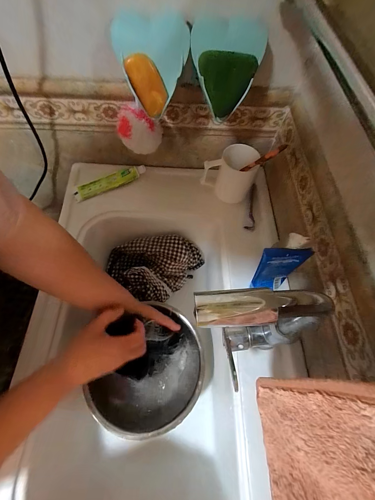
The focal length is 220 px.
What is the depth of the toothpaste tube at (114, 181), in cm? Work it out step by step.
Edges: (74, 196), (145, 168)
Real size: about 17.8 cm
Size in pixels = sqrt((145 - 74)^2 + (196 - 168)^2) = 76 px
Distance from the camera = focal length * real size / size in pixels = 220 * 17.8 / 76 = 51.5 cm
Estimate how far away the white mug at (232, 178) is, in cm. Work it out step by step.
Edges: (233, 144), (233, 204)
Real size: about 12.9 cm
Size in pixels = 204 - 144 = 60 px
Distance from the camera = focal length * real size / size in pixels = 220 * 12.9 / 60 = 47.3 cm
